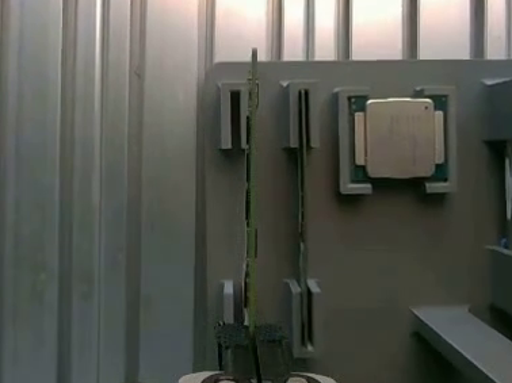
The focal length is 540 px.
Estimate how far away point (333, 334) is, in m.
0.300
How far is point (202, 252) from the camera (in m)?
0.307
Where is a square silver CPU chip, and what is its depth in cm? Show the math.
Location: (401, 136)
Opposite edges: (400, 98), (400, 177)
Size in pixels = 177 − 98 = 79 px
Real size ≈ 4.3 cm
Distance from the camera = focal length × real size ÷ size in pixels = 540 × 4.3 ÷ 79 = 29.4 cm
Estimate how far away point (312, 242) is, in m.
0.301
